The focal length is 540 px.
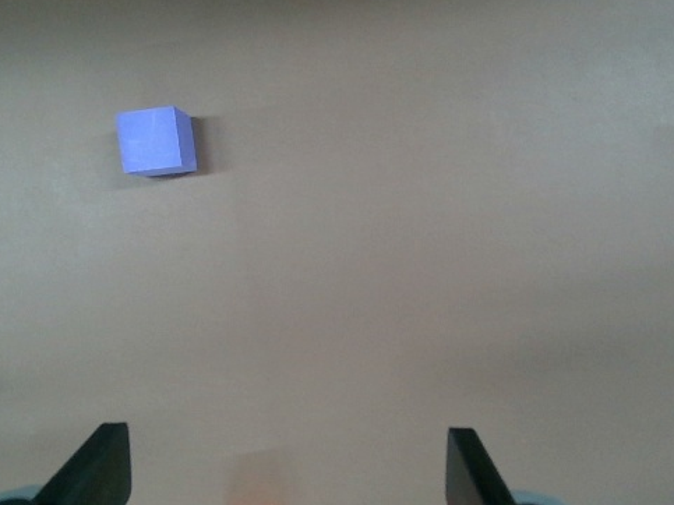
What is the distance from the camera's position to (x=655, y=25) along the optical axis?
0.58 m

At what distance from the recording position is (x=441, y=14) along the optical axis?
579mm

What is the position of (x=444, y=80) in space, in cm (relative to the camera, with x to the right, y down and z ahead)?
(11.7, -18.8, 58.5)

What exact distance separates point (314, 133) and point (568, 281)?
0.33 metres

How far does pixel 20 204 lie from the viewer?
59.2cm

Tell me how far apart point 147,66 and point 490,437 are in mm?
563

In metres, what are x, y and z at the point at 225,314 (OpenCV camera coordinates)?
(-0.125, 0.069, 0.603)

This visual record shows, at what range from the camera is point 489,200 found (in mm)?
595

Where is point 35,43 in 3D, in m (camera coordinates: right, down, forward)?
(-0.332, -0.230, 0.579)

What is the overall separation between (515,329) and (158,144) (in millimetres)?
430

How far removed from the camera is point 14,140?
0.59 meters

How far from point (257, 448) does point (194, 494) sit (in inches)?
3.60

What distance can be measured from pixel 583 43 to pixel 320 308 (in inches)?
16.09

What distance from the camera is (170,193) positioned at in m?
0.59

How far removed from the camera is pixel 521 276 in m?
0.60

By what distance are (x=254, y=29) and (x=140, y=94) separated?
5.66 inches

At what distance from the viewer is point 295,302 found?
603mm

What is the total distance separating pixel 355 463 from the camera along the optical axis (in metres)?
0.62
